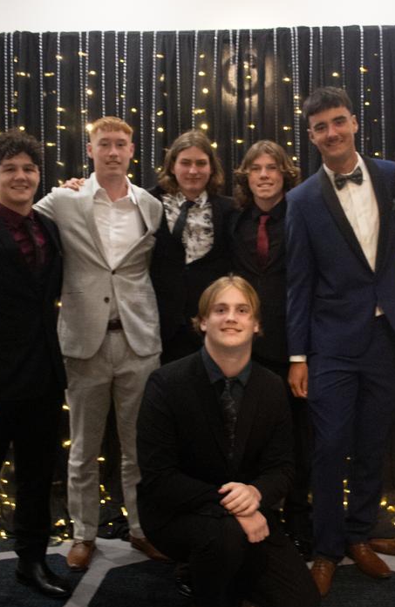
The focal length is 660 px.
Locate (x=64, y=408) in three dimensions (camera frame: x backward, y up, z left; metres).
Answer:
(-3.54, -0.55, 0.71)

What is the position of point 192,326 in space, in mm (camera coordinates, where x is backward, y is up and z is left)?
(-2709, -93, 20)

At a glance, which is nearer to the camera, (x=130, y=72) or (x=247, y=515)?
(x=247, y=515)

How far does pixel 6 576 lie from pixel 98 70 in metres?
2.46

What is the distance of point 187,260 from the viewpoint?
2.72 metres

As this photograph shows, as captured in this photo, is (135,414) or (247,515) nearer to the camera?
(247,515)

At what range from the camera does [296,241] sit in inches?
99.4

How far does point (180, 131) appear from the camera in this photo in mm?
3466

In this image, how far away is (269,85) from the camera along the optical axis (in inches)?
134

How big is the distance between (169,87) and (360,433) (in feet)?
6.60

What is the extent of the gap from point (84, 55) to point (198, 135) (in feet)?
3.72

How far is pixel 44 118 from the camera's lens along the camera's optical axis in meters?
3.51

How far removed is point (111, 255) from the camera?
264 cm

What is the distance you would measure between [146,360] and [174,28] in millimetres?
2056

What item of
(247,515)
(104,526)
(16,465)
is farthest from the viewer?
(104,526)

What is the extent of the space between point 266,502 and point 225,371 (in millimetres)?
453

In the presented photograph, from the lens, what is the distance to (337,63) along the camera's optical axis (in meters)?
3.38

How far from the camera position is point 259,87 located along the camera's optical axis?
3.40m

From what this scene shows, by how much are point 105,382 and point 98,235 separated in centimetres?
58

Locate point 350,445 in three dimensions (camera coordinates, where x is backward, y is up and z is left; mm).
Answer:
(-2491, -541, -581)

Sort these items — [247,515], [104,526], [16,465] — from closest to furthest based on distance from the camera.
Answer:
[247,515] → [16,465] → [104,526]

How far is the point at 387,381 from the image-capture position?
247cm

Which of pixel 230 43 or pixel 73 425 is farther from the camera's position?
pixel 230 43
